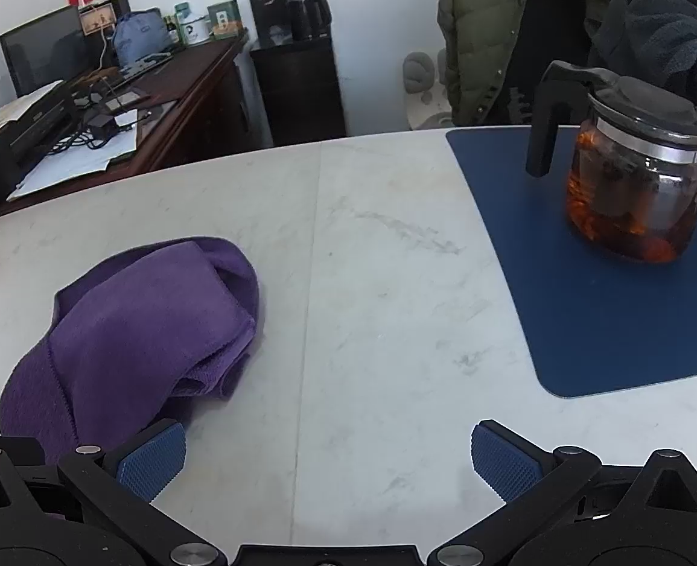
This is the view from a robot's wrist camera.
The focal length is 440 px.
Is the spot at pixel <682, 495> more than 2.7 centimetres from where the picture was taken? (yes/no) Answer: Yes.
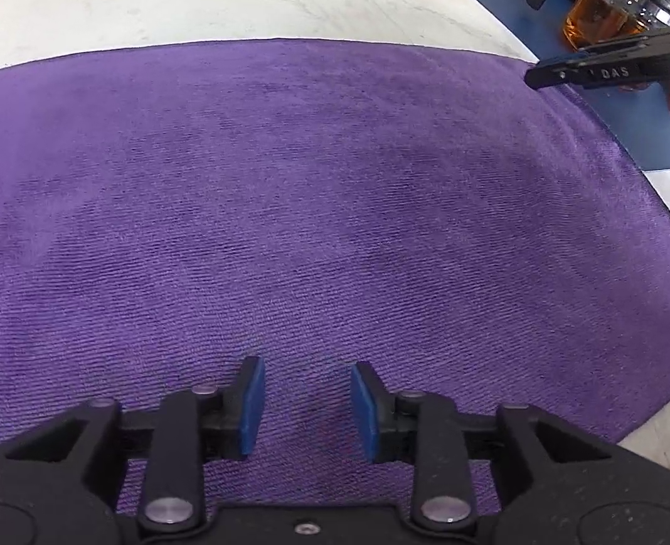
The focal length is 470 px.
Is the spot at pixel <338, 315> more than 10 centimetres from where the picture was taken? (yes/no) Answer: Yes.
